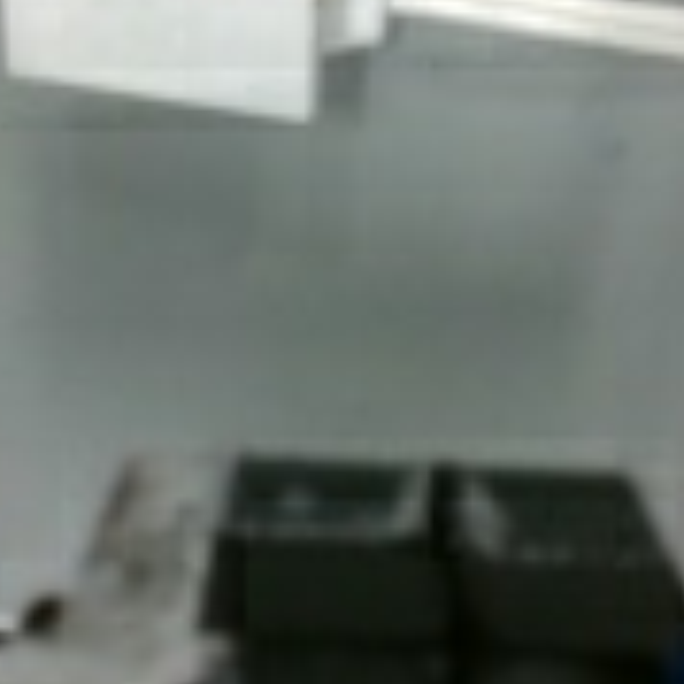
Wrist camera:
Depth to the point at (541, 257), please.
A. 2.8 in
B. 4.6 in
C. 7.7 in
Answer: C. 7.7 in
Along the camera's depth axis, how much farther is the point at (372, 318) than the point at (11, 57)?
A. 1.4 in
B. 4.6 in
C. 8.1 in
D. 2.6 in
Answer: A. 1.4 in
please estimate depth for the point at (349, 411)
A. 2.6 in
B. 4.6 in
C. 1.5 in
D. 8.2 in
Answer: D. 8.2 in
what is distance of the point at (249, 226) to the camera
A. 7.7 in
B. 2.7 in
C. 1.6 in
D. 4.5 in
Answer: A. 7.7 in
